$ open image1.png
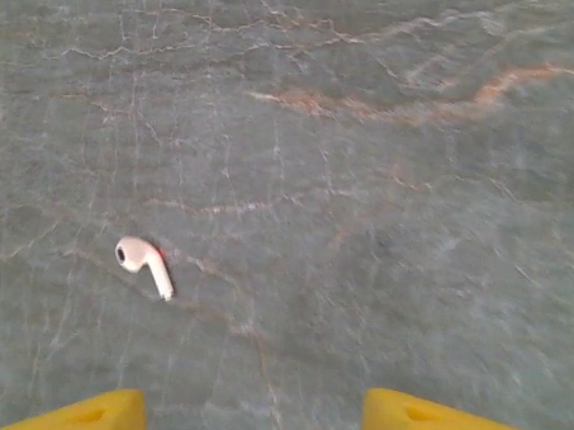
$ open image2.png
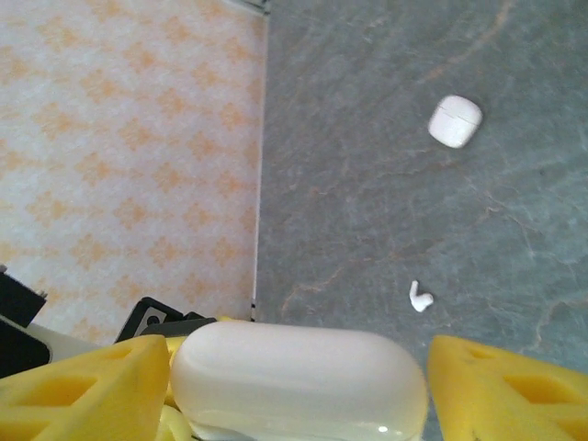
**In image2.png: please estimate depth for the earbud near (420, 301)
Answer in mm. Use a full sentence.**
The photo places the earbud near (420, 301) at a depth of 380 mm.

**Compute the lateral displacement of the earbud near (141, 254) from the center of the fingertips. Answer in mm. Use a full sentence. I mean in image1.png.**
The lateral shift required before the jaws line up with the earbud near (141, 254) is 50 mm to the left.

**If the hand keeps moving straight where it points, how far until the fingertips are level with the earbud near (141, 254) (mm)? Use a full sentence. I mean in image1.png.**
The along-axis distance from the fingertips to the earbud near (141, 254) works out to 125 mm.

